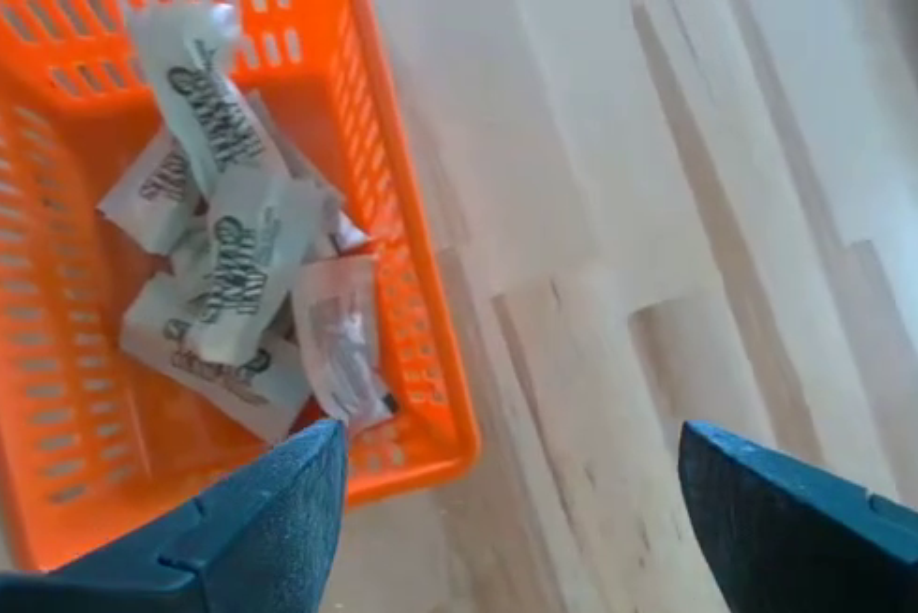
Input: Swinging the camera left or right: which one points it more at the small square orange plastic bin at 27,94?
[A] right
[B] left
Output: B
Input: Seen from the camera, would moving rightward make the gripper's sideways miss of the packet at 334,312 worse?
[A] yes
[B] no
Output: A
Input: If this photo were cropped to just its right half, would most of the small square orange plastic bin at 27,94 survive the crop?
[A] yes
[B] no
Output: B
